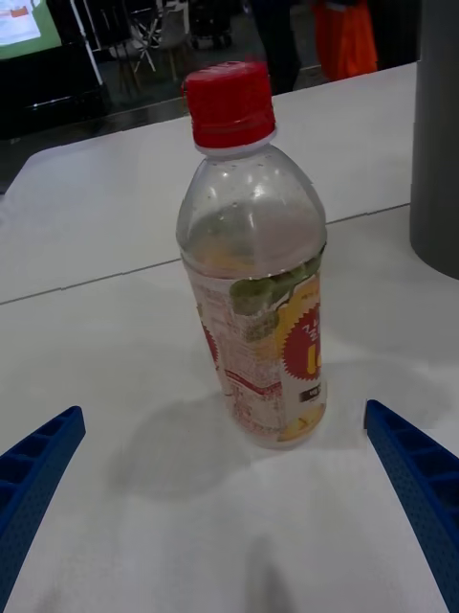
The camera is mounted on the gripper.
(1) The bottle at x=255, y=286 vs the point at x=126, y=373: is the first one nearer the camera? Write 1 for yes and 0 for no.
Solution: 1
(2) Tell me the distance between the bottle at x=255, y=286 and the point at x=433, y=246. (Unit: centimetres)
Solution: about 25.2cm
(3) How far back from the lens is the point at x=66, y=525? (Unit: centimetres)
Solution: about 23.4cm
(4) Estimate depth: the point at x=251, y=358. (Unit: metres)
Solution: about 0.186m
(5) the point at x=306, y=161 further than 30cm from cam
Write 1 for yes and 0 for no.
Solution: 1
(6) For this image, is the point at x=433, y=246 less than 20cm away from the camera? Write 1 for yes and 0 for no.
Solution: 0
